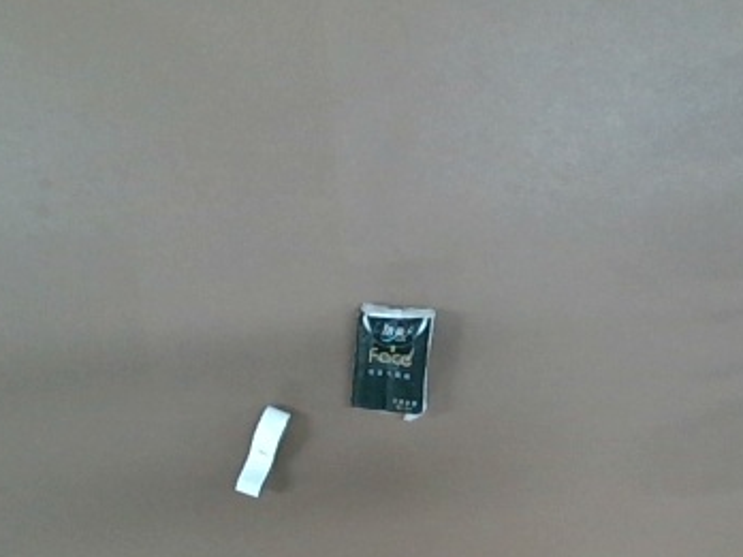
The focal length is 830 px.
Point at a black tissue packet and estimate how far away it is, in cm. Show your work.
Pixel: (393, 333)
Edges: (387, 411), (397, 309)
Size in the image = sqrt((397 - 387)**2 + (411 - 309)**2) = 102 px
True size ~ 7.4 cm
Distance = focal length * true size / size in the image = 830 * 7.4 / 102 = 60.2 cm
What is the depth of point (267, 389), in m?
0.62
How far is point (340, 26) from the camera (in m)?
0.56
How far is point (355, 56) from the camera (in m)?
0.57
